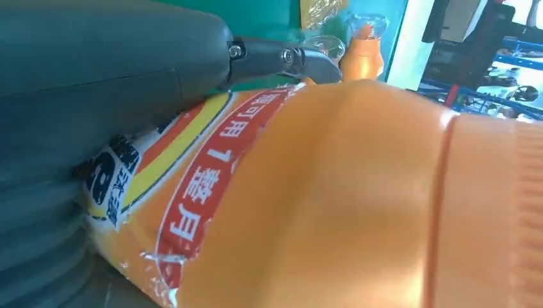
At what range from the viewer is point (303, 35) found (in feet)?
1.127

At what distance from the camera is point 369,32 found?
419mm

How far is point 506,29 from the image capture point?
46.13 inches

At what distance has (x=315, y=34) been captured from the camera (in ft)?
1.197
